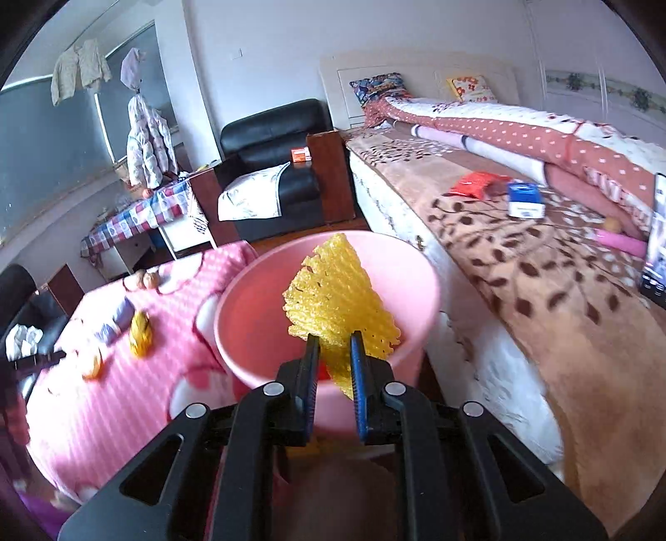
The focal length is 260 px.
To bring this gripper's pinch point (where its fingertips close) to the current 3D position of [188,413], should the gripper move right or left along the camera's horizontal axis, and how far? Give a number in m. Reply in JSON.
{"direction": "left", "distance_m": 0.047}

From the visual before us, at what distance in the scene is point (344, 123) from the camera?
5.422 feet

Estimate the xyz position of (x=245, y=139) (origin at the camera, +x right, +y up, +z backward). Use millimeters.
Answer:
(-651, 994, -1620)

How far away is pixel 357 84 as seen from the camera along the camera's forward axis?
145.2 cm

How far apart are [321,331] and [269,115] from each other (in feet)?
6.448

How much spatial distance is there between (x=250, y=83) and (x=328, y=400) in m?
2.180

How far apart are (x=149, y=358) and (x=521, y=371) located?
0.444 m

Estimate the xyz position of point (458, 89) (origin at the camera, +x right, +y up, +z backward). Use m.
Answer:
(0.961, 1.433, -1.425)

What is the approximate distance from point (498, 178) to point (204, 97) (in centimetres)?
215.3

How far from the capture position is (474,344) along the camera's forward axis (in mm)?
330

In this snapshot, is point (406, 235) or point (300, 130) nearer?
point (406, 235)

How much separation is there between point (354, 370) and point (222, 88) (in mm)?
2263

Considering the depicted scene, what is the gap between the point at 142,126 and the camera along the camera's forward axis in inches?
48.53

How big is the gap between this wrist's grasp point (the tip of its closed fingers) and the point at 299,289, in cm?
3.5

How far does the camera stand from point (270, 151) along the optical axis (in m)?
1.603

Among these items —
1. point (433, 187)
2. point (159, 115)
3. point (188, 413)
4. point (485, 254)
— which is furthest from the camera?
point (159, 115)

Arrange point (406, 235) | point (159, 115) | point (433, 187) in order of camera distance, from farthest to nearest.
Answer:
1. point (159, 115)
2. point (406, 235)
3. point (433, 187)

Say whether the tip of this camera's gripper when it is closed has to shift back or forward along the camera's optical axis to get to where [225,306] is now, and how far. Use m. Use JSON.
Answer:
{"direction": "forward", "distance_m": 0.125}

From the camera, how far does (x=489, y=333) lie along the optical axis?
0.908 feet

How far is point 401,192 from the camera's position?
53.7 centimetres

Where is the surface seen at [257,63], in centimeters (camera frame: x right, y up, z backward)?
(-59.7, 164.2, -142.0)

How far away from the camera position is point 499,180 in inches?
13.34

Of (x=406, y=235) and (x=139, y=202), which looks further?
(x=139, y=202)

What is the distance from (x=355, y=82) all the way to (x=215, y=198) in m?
1.259

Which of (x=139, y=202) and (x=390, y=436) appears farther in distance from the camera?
(x=139, y=202)

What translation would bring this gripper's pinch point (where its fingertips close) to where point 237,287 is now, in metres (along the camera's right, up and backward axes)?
(-0.112, 0.021, -0.152)

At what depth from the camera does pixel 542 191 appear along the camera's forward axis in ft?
1.094
